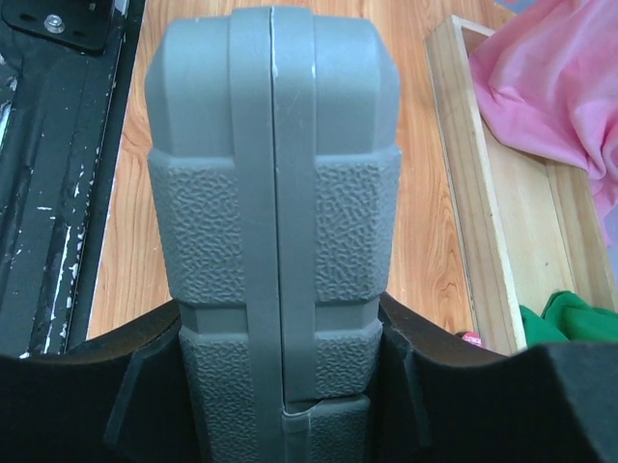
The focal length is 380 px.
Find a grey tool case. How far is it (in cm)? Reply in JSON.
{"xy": [273, 101], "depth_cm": 6.4}
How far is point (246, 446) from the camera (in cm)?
8.9
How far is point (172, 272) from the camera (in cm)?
7.6
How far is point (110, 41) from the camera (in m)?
0.325
